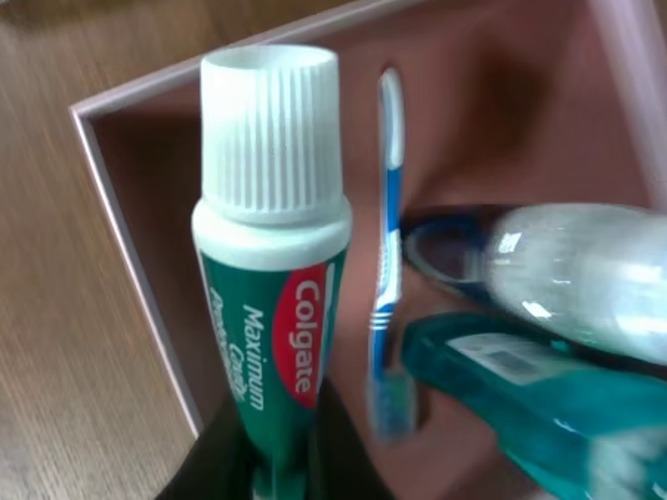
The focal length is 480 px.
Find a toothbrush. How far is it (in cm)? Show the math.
Pixel: (392, 389)
Opposite edges: (391, 68), (391, 440)
Apparent size = 440 - 68 = 372 px
Actual size ≈ 19.6 cm
Depth = focal length · actual size / apparent size = 480 · 19.6 / 372 = 25.3 cm
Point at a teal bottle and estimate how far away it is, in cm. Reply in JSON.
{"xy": [615, 435], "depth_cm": 12.5}
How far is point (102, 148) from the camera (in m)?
0.164
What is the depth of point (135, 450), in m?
0.250
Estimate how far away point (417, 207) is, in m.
0.251
